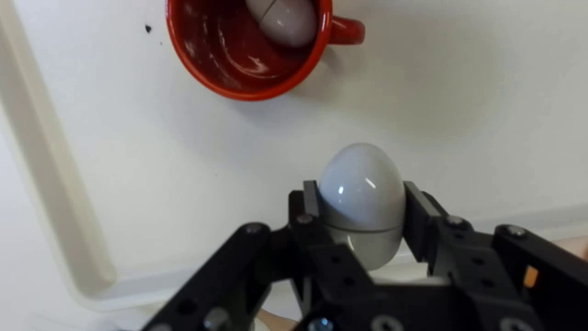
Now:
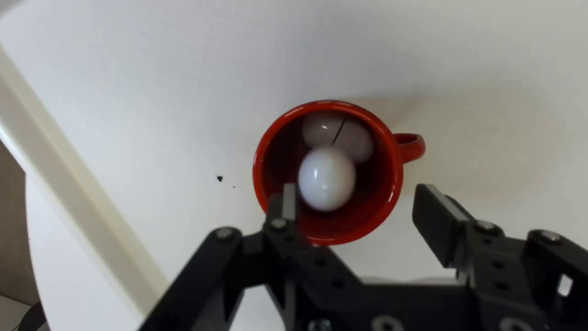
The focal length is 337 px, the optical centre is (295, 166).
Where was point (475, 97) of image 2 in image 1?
[435, 21]
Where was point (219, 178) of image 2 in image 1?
[148, 29]
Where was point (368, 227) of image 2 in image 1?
[280, 91]
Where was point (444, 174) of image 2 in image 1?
[383, 96]
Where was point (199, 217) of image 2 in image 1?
[116, 72]
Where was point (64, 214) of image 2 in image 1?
out of view
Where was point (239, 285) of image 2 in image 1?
on the gripper
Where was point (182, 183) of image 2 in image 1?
[107, 26]
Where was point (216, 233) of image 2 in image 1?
on the gripper
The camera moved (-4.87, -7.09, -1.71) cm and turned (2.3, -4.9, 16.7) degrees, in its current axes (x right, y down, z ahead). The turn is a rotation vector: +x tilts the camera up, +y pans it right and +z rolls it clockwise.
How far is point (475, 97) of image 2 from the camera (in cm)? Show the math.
Match in image 1: (435, 21)
Lens distortion: small
With the camera's turn undone = (435, 21) rotated by (-2.3, 4.9, -16.7) degrees = (419, -7)
Shift in y = -7 − 97 = -104 px
Pixels from centre = -7 − 166 = -173 px
Depth = (focal length × move down − pixels from centre × move ahead) ÷ shift = (337 × (-7.09) − (-173) × (-1.71)) ÷ (-104) = (-2389.33 − 295.83) ÷ (-104) = -2685.16 ÷ (-104) = 25.8 cm
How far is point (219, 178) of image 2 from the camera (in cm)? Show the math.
Match in image 1: (148, 29)
Lens distortion: small
With the camera's turn undone = (148, 29) rotated by (-2.3, 4.9, -16.7) degrees = (153, 90)
Shift in y = 90 − 178 = -88 px
Pixels from centre = 90 − 166 = -76 px
Depth = (focal length × move down − pixels from centre × move ahead) ÷ shift = (337 × (-7.09) − (-76) × (-1.71)) ÷ (-88) = (-2389.33 − 129.96) ÷ (-88) = -2519.29 ÷ (-88) = 28.6 cm
